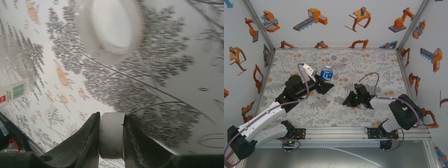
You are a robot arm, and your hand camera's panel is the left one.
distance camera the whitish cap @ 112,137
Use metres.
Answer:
0.135 m
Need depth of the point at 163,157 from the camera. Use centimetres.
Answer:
7.7 cm
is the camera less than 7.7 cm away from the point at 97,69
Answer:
No
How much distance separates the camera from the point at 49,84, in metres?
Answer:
0.218 m
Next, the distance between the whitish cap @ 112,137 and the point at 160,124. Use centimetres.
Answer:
3.1 cm
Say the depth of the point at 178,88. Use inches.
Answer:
4.3 in
